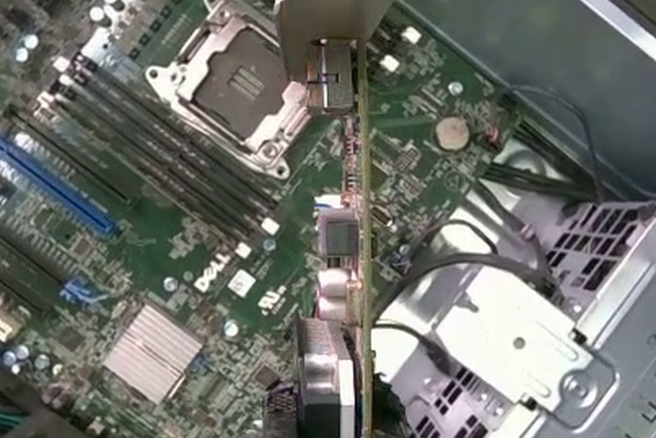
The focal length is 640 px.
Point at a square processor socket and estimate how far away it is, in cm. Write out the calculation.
Pixel: (228, 90)
Endpoints: (187, 41), (301, 130)
Size in pixels = √((301 - 187)² + (130 - 41)²) = 145 px
Actual size ≈ 8.4 cm
Distance = focal length × actual size / size in pixels = 640 × 8.4 / 145 = 37.1 cm
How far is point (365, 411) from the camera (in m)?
0.130
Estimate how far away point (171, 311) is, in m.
0.378
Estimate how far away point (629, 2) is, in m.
0.233
